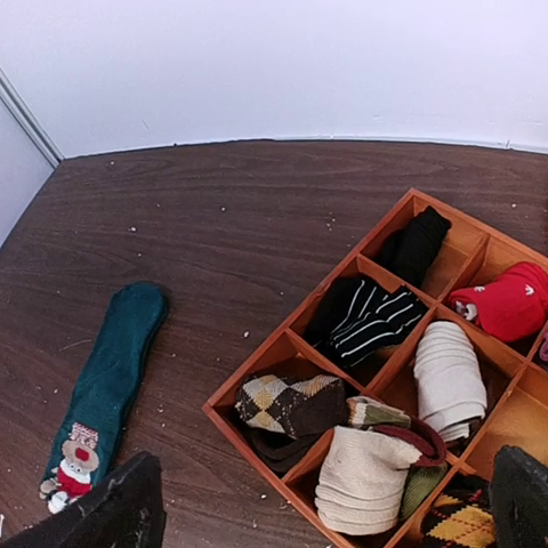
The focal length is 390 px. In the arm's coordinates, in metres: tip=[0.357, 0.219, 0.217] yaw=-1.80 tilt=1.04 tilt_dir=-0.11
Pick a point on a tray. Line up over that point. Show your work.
Tray: pixel (541, 417)
Spot straight below the gripper: (375, 497)
Offset right in the image ≈ 0.134 m
Offset up in the image ≈ 0.047 m
Image right, in the arm's axes = (cos(yaw), sin(yaw)) = (cos(-1.80), sin(-1.80)) = (-0.227, -0.974)
Image up, in the arm's axes = (-sin(yaw), cos(yaw)) = (0.974, -0.227)
Move = offset right × image right + offset up × image up = 0.134 × (-0.227, -0.974) + 0.047 × (0.974, -0.227) = (0.015, -0.141) m
Target = tip + move = (0.357, 0.219) + (0.015, -0.141) = (0.372, 0.078) m
Length of the move = √(0.015² + (-0.141)²) = 0.142 m
Lined up already (within 0.02 m)? 0.142 ≥ 0.02, so no
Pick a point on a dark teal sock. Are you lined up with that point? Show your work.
Dark teal sock: pixel (105, 391)
Spot straight below the gripper: (375, 497)
Offset right in the image ≈ -0.263 m
Offset up in the image ≈ 0.091 m
Image right, in the arm's axes = (cos(yaw), sin(yaw)) = (cos(-1.80), sin(-1.80)) = (-0.227, -0.974)
Image up, in the arm's axes = (-sin(yaw), cos(yaw)) = (0.974, -0.227)
Move = offset right × image right + offset up × image up = -0.263 × (-0.227, -0.974) + 0.091 × (0.974, -0.227) = (0.148, 0.236) m
Target = tip + move = (0.357, 0.219) + (0.148, 0.236) = (0.505, 0.455) m
Length of the move = √(0.148² + 0.236²) = 0.279 m
Lined up (within 0.02 m)? 0.279 ≥ 0.02, so no
